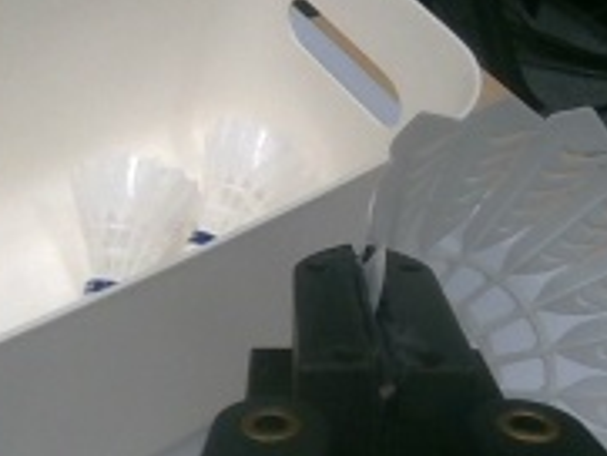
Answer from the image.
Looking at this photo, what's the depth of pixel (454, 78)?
27.1 cm

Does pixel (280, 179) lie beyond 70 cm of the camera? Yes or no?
no

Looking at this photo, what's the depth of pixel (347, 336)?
8.6 cm

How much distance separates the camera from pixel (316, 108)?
35.7 cm

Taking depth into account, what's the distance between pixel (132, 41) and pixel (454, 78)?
17.5 cm

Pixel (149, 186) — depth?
34.0 cm

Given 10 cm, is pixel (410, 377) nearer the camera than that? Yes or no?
yes

